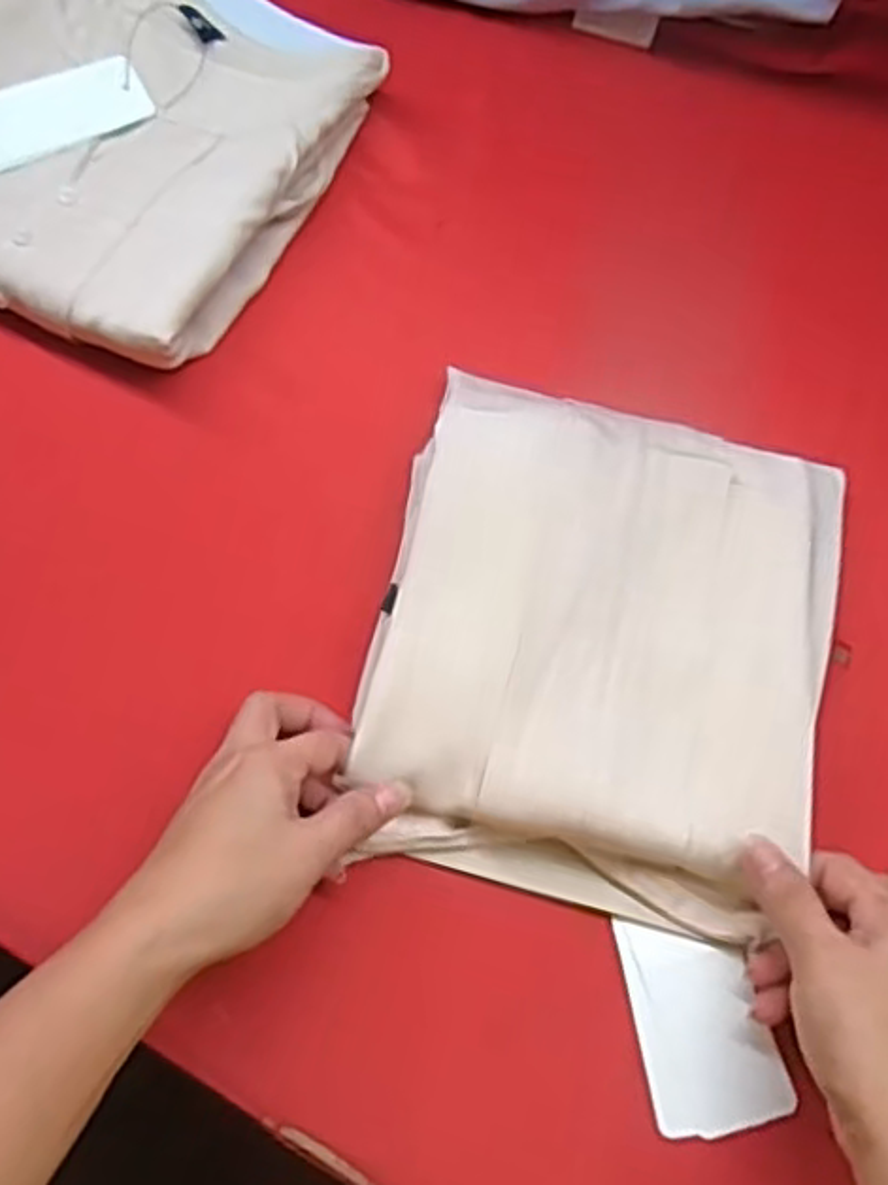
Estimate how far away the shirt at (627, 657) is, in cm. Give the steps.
Endpoints: (672, 423), (555, 899)
Real size: about 22.5 cm
Size in the image = sqrt((672 - 555)^2 + (899 - 423)^2) = 490 px
Focal length: about 1060 px
Depth = focal length * real size / size in the image = 1060 * 22.5 / 490 = 48.7 cm
